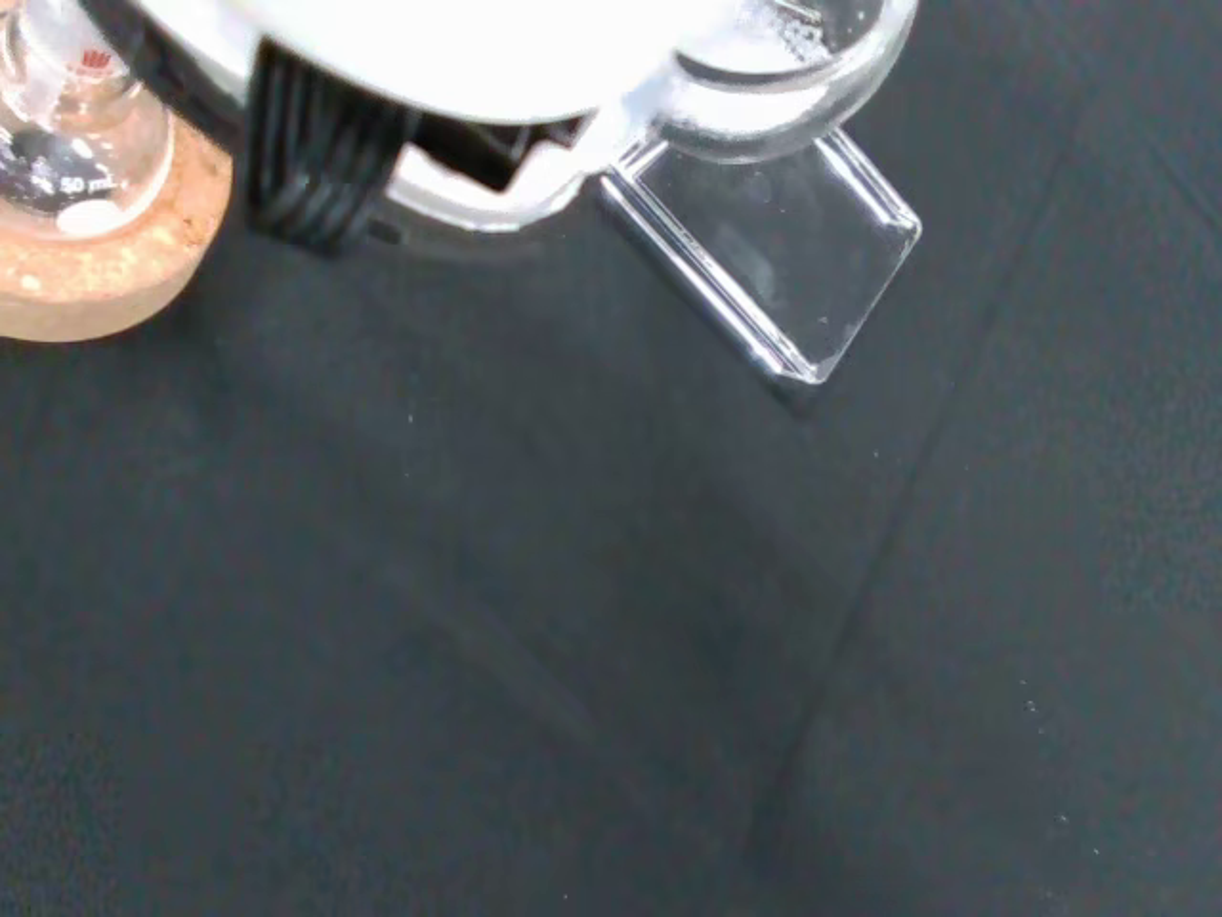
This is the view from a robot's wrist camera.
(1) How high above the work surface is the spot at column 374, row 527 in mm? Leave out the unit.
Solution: 0
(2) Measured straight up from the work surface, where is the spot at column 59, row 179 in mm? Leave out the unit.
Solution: 41
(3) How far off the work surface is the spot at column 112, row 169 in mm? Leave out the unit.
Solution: 41
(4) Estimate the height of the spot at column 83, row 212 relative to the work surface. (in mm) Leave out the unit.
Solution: 35
